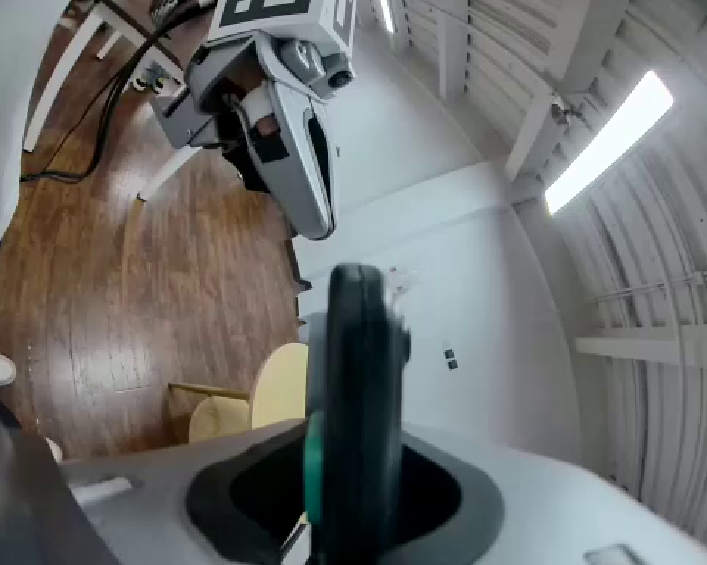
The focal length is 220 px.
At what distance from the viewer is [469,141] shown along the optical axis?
2.376 metres

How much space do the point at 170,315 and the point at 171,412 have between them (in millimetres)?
499

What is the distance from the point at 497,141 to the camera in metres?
2.276

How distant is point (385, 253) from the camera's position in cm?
241.1

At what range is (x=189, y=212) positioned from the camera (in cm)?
131.2

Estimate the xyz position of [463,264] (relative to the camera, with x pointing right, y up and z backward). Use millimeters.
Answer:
(1129, 206, -2182)

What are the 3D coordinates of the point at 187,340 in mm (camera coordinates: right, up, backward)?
(-907, -297, -1008)

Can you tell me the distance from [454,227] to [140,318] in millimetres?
2659

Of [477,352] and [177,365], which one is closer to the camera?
[177,365]

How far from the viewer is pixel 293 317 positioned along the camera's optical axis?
2157 millimetres

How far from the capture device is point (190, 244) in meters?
1.253

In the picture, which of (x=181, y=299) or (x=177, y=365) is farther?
(x=181, y=299)

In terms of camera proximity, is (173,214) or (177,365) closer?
(177,365)

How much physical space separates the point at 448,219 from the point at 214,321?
7.256ft

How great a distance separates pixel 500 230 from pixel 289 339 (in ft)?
7.917

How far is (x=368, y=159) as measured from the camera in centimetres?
269.8

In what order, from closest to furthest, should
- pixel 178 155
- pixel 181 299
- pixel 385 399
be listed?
pixel 385 399 < pixel 178 155 < pixel 181 299

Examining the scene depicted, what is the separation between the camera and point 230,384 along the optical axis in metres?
1.160

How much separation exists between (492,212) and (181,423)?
3076mm

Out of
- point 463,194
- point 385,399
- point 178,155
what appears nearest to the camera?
point 385,399

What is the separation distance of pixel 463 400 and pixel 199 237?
2719 mm

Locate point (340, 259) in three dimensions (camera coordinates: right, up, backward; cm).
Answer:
(-13.0, 24.2, -233.4)

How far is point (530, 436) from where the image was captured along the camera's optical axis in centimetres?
163.4
